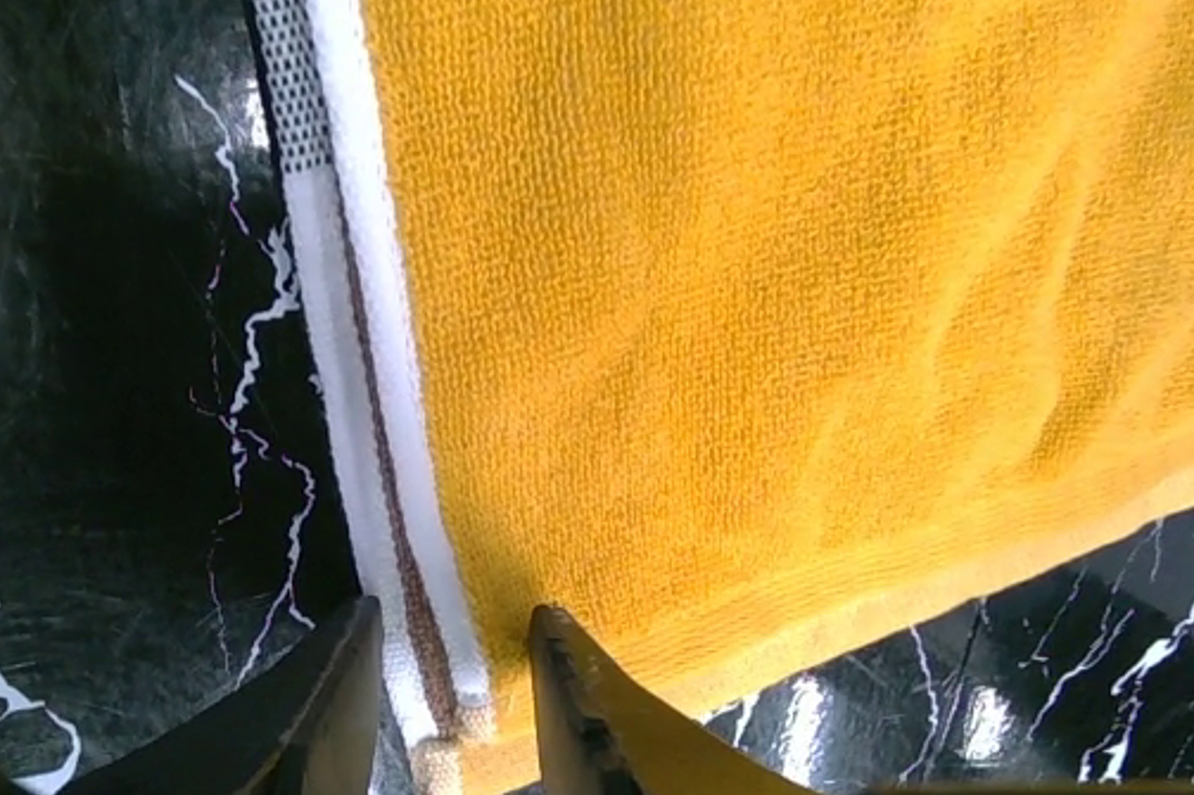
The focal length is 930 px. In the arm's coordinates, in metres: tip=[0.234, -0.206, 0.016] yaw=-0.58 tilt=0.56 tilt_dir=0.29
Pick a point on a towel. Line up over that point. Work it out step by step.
Towel: pixel (760, 281)
Spot straight below the gripper: (449, 627)
Error right in the picture: about 0.051 m
Error up in the picture: about 0.054 m
Picture right, in the arm's axes = (cos(yaw), sin(yaw)) = (cos(-0.58), sin(-0.58)) = (0.836, -0.548)
Picture up, in the arm's axes = (-sin(yaw), cos(yaw)) = (0.548, 0.836)
Move = error right * picture right + error up * picture up = 0.051 * (0.836, -0.548) + 0.054 * (0.548, 0.836) = (0.072, 0.017) m
New position = tip + move = (0.234, -0.206) + (0.072, 0.017) = (0.306, -0.189) m
Distance to move = sqrt(0.072^2 + 0.017^2) = 0.074 m
Lined up to begin with (within 0.02 m)? 0.074 >= 0.02, so no
